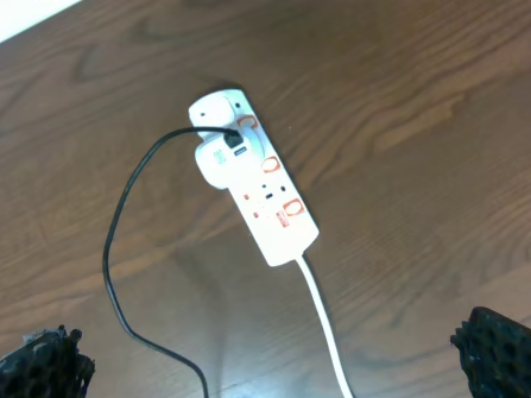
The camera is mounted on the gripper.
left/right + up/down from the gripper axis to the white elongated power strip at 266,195 right 9 millimetres, down 87 millimetres
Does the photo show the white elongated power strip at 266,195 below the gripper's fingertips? no
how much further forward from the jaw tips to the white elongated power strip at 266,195 about 318 millimetres
